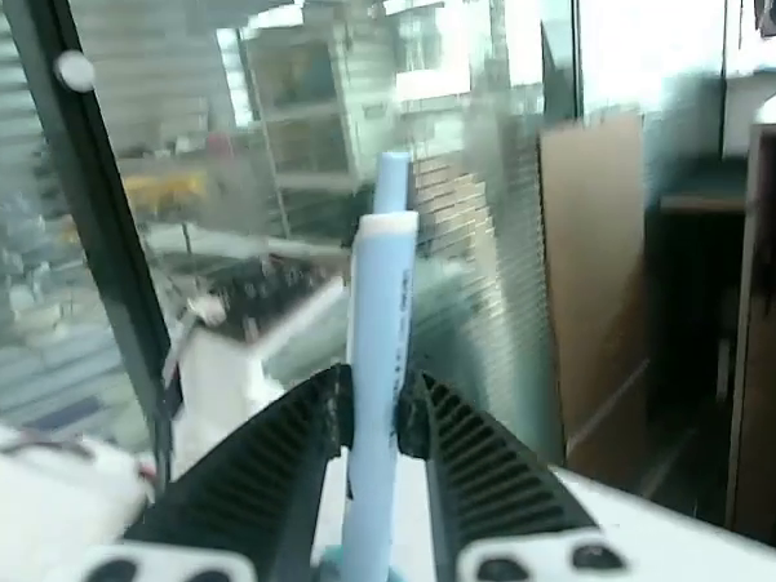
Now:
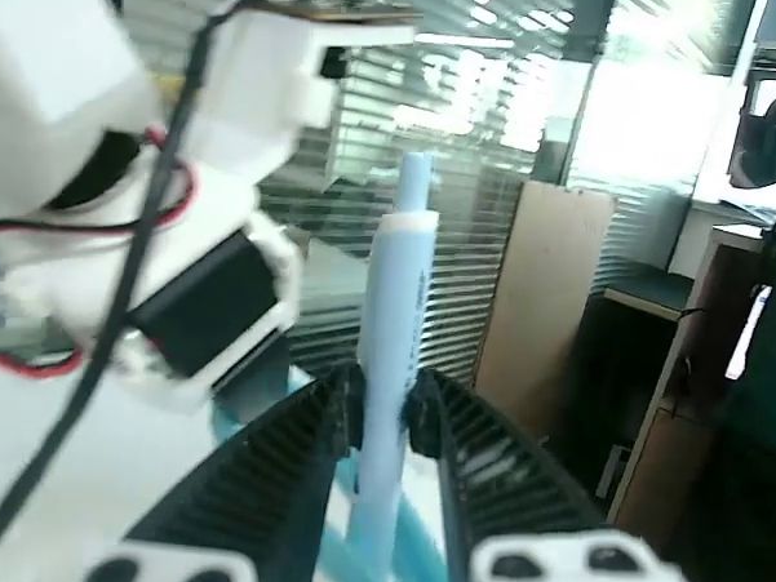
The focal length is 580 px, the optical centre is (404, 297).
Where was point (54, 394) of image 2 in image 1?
hidden
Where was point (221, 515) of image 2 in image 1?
on the gripper
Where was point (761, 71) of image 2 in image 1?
out of view
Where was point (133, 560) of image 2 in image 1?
on the gripper
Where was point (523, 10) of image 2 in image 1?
out of view
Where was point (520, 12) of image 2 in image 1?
out of view
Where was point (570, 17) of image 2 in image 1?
out of view
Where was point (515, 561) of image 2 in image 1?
on the gripper
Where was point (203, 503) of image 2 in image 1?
on the gripper
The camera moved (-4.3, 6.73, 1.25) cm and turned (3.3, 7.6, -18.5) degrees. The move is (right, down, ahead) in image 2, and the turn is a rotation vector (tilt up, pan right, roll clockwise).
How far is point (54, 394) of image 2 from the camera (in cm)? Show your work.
Match in image 1: hidden, so can't triangulate
Depth ≈ 50.6 cm
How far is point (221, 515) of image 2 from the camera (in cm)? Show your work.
Match in image 1: it moves with the camera, so can't triangulate
Depth ≈ 8.7 cm
